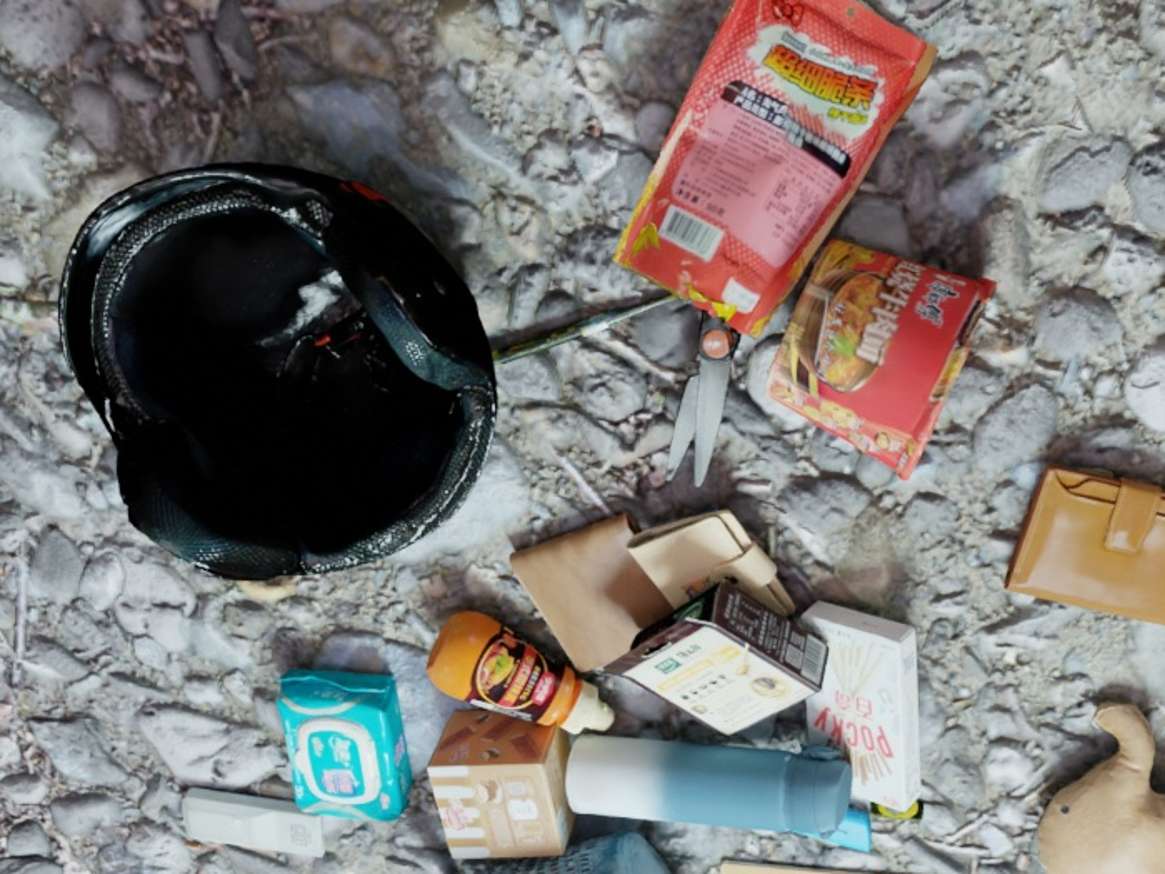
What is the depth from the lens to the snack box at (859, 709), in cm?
114.8
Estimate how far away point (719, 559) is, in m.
1.100
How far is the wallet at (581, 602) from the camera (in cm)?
115.3
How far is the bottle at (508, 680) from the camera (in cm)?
118.1
